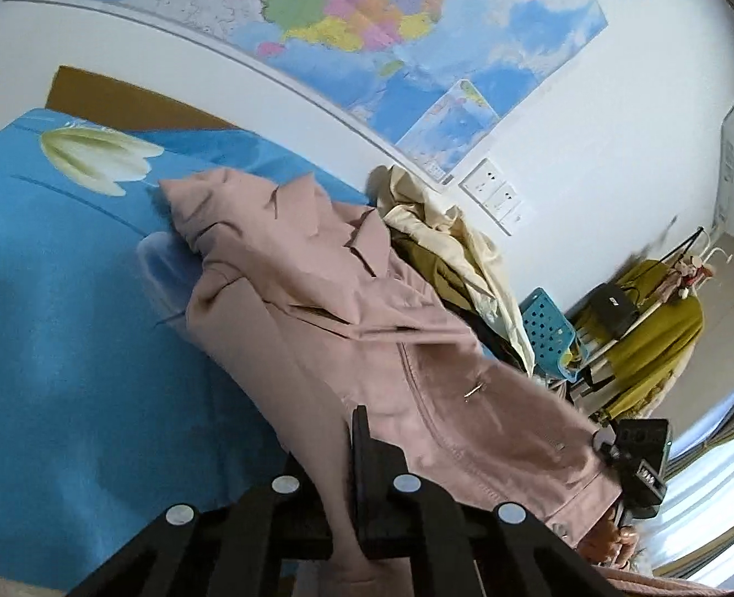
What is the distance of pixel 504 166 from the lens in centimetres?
63.7

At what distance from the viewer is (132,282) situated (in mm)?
203

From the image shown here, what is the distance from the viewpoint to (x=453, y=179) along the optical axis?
2.088 feet

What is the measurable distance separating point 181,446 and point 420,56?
58.2cm

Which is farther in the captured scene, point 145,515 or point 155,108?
point 155,108

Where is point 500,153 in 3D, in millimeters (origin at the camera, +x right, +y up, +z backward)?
(272, 298, -609)

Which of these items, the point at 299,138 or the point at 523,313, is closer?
the point at 299,138

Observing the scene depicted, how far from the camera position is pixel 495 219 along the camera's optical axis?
0.74m

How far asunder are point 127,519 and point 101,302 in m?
0.14

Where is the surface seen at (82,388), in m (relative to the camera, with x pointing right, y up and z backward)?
(-0.157, -0.046, -0.134)

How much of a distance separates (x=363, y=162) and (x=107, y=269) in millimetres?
468

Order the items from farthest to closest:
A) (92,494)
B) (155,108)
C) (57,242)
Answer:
(155,108) > (57,242) > (92,494)

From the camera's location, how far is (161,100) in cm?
36.3

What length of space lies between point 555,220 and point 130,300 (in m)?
0.92

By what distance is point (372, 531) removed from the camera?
5.9 cm

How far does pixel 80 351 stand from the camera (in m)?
0.14

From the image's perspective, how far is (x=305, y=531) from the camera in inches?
2.34

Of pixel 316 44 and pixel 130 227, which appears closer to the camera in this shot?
pixel 130 227

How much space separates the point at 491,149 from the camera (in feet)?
1.97

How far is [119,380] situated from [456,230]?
1.853 feet

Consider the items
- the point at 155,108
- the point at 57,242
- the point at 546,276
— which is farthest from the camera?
the point at 546,276

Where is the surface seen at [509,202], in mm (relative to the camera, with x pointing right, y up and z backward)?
(328, 224, -709)

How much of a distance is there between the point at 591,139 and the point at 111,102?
939mm
